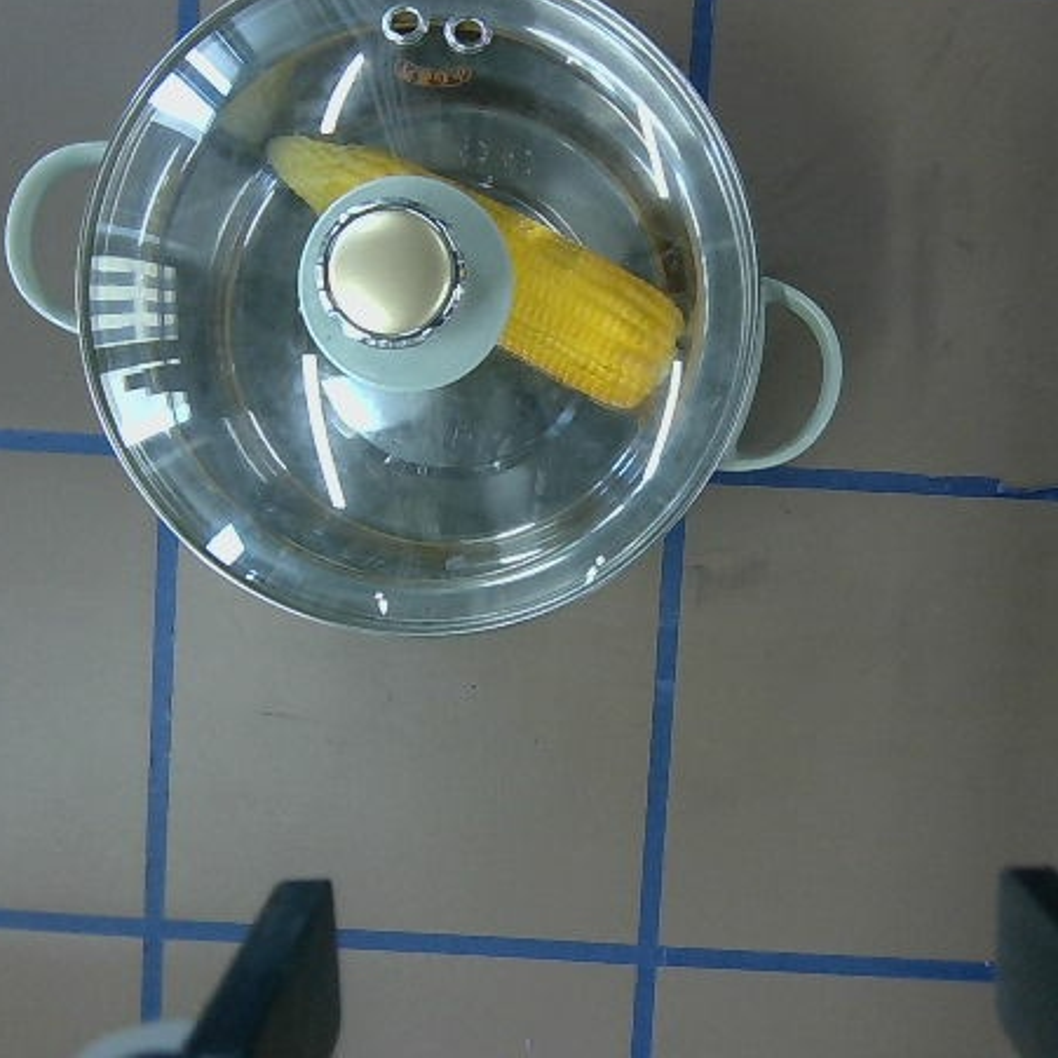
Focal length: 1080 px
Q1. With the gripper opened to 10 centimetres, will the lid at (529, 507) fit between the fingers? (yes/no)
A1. no

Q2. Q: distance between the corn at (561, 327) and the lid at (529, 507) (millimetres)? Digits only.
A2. 75

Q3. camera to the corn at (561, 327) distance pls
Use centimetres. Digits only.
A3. 42.0

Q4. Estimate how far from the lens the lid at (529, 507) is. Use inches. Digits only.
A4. 17.4

